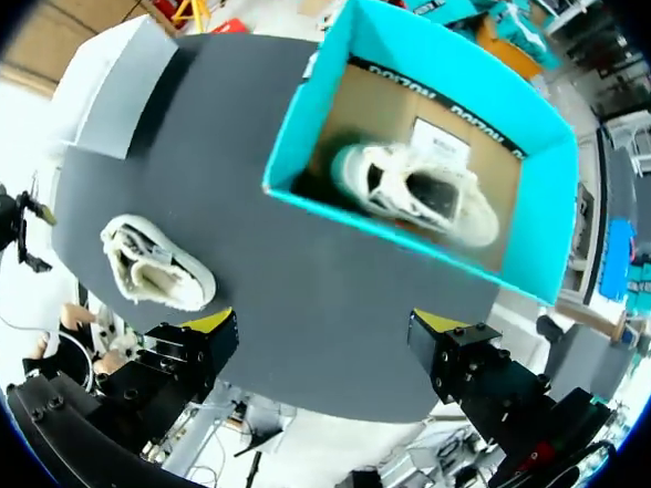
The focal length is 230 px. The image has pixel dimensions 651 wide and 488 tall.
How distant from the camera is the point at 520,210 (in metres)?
0.320

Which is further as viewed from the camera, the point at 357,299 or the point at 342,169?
the point at 357,299

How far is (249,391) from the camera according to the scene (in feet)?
1.239

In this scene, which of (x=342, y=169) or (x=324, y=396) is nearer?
(x=342, y=169)

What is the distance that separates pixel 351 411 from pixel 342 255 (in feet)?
1.065

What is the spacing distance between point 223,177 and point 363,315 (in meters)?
0.317

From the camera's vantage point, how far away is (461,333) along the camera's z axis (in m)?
0.076

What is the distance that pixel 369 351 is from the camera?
0.367 m

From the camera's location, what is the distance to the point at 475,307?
1.183ft

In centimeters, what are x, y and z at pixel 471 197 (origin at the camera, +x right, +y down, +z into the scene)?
(21.2, -6.5, 28.7)

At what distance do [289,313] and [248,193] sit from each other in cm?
20.0

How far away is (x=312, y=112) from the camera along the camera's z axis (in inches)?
9.44

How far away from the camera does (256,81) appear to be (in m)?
0.323

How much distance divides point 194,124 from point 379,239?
0.376 meters

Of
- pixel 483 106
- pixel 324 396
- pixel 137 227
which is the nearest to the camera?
pixel 483 106

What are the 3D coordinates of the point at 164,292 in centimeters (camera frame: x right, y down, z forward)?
(-25.9, 8.2, 30.8)

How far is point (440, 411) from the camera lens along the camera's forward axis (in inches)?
47.31

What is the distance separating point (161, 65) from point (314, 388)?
0.738m

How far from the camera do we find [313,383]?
374mm

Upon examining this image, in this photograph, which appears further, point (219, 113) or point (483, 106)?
point (219, 113)

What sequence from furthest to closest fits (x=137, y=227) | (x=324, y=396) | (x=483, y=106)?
(x=324, y=396), (x=137, y=227), (x=483, y=106)

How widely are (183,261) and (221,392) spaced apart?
1057 mm

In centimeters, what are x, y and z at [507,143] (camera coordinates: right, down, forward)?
(34.2, -18.2, 30.8)
